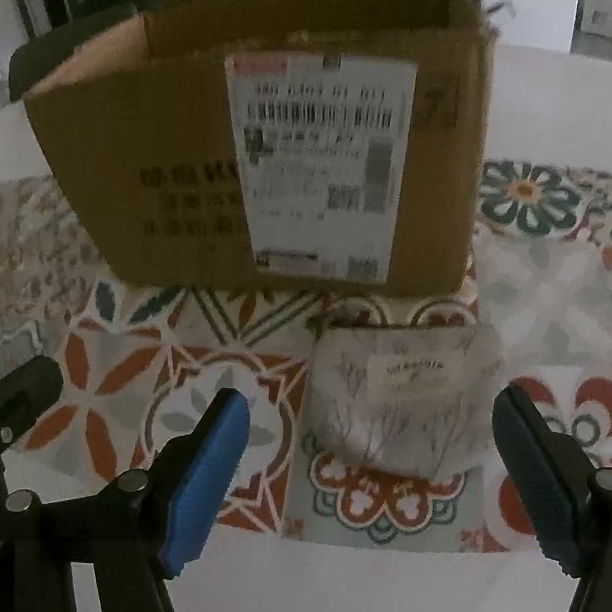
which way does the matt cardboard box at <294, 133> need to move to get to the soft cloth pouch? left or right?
right
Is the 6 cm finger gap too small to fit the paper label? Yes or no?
yes
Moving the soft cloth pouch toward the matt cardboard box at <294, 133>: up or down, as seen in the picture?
up
